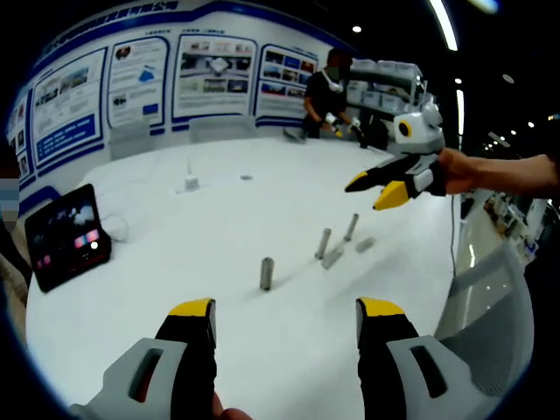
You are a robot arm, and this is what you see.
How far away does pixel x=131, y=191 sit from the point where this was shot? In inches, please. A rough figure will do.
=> 16 in
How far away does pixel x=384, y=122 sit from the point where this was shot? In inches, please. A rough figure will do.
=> 82 in
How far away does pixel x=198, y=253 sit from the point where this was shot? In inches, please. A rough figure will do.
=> 11 in
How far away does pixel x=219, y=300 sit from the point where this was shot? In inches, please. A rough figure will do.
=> 8 in
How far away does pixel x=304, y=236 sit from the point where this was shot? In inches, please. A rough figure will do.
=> 14 in
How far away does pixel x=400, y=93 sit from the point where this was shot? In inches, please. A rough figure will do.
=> 100 in
